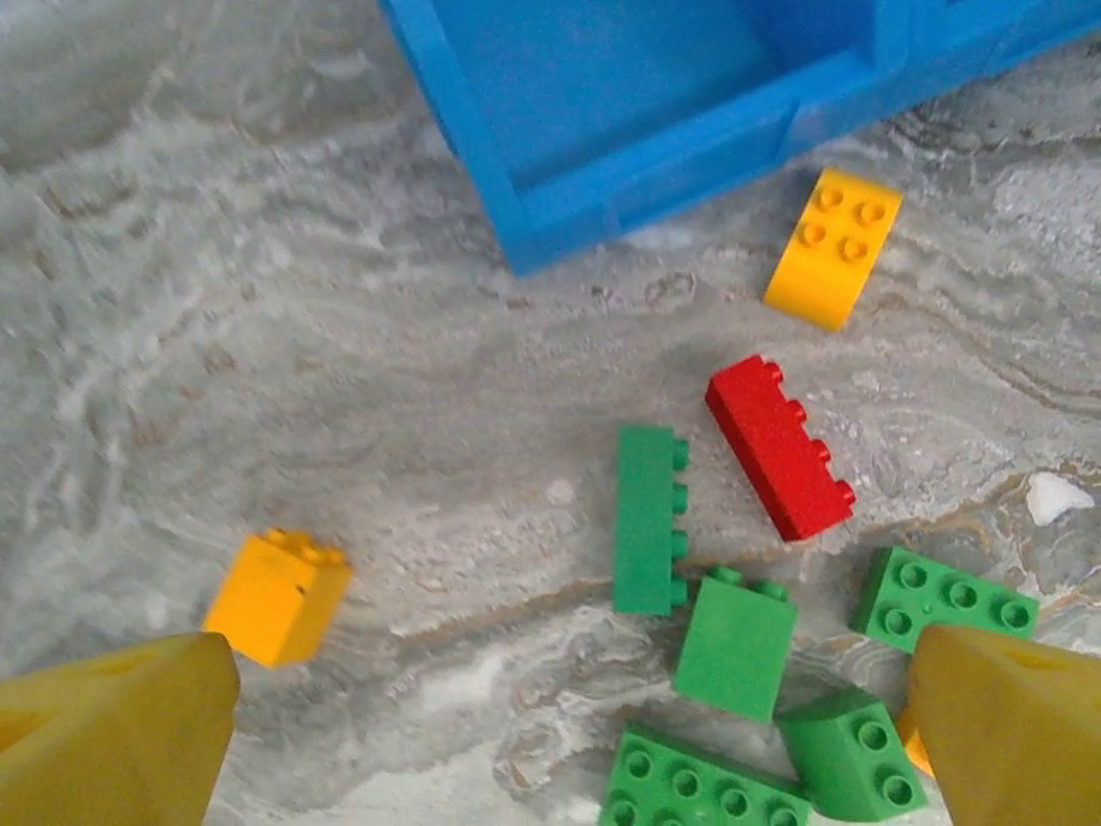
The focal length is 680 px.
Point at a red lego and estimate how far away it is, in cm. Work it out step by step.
Pixel: (804, 499)
Edge pixels: (731, 366), (825, 527)
Size in pixels = sqrt((825 - 731)^2 + (527 - 366)^2) = 186 px
Physical size: about 6.2 cm
Depth = focal length * physical size / size in pixels = 680 * 6.2 / 186 = 22.7 cm
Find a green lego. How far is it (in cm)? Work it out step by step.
Pixel: (740, 632)
Edge pixels: (719, 708), (755, 585)
Size in pixels = sqrt((755 - 719)^2 + (708 - 585)^2) = 128 px
Physical size: about 4.1 cm
Depth = focal length * physical size / size in pixels = 680 * 4.1 / 128 = 21.8 cm
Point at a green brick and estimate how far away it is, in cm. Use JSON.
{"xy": [847, 752], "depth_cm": 20.8}
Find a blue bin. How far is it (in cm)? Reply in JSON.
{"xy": [594, 116], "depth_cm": 29.9}
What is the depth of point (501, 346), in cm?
28.5
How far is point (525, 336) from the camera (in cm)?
28.4
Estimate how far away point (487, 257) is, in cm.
29.5
